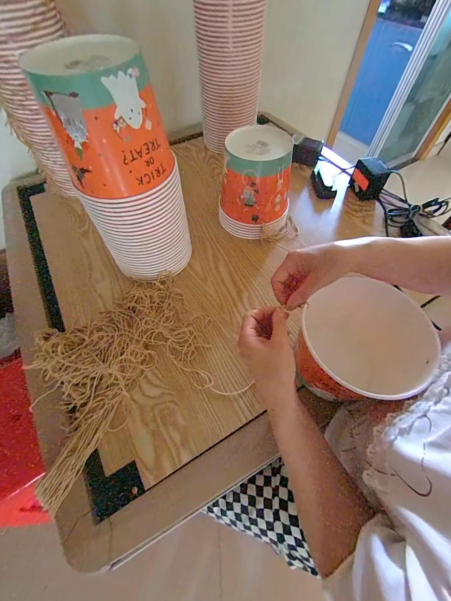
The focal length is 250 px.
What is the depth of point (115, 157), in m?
0.343
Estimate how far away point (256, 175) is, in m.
0.463
